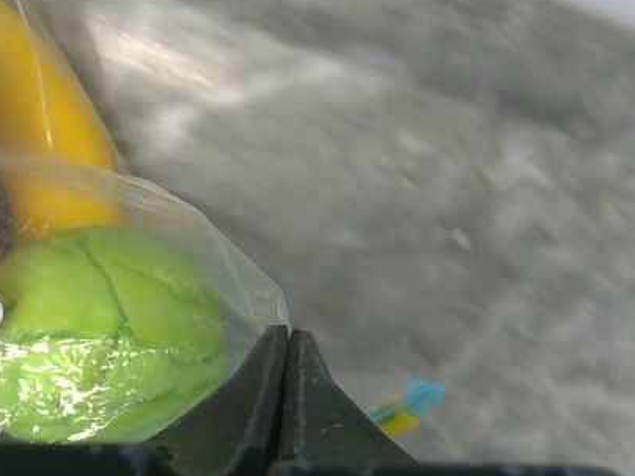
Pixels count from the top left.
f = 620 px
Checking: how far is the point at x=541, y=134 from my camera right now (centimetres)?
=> 24.9 centimetres
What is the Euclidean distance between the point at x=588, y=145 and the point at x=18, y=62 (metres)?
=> 0.213 metres
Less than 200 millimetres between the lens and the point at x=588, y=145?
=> Nope
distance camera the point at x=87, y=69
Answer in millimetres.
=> 222 millimetres
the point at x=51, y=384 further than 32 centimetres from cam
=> Nope
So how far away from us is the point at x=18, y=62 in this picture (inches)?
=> 7.5 inches
